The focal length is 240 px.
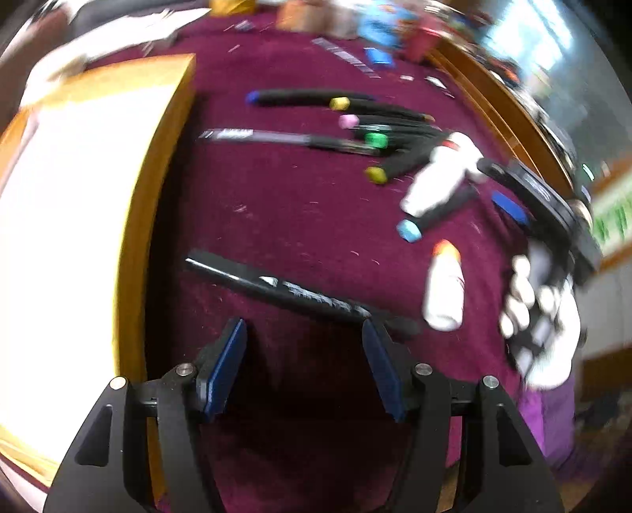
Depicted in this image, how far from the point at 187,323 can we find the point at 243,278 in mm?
41

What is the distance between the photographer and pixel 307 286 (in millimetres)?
137

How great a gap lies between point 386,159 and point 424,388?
7.20 inches

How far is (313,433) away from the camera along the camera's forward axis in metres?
0.11

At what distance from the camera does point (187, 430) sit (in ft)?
0.15

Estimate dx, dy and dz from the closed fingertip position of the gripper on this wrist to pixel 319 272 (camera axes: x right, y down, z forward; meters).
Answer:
(0.010, -0.027, 0.019)

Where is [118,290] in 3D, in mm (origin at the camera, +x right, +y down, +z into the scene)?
(-76, 12, 79)

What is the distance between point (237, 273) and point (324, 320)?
5.6cm

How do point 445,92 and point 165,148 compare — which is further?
point 445,92

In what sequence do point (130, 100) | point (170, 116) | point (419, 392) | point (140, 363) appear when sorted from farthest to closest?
point (130, 100) → point (170, 116) → point (140, 363) → point (419, 392)

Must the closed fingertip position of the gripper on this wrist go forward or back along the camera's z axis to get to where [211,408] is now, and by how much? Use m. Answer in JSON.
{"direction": "back", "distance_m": 0.069}

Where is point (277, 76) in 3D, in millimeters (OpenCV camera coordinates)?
(-29, -205, 216)

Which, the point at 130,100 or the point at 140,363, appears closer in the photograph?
the point at 140,363

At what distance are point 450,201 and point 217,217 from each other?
7.72 inches

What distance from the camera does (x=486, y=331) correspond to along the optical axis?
171 mm

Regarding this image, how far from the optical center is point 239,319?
0.11 metres

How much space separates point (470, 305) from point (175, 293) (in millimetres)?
225

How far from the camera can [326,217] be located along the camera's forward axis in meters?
0.17

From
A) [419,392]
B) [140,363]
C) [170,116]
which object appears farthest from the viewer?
[170,116]

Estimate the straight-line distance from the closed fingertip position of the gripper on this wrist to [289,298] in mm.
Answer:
16

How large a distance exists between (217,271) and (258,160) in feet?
0.30

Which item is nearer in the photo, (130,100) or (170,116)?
(170,116)

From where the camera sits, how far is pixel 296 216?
15.9cm

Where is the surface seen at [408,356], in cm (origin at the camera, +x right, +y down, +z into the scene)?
(3.9, 3.6, 8.1)

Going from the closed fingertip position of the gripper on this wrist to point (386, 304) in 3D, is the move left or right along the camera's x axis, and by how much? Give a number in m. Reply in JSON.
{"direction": "right", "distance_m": 0.055}

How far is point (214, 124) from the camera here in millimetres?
170

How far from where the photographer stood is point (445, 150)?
20.2cm
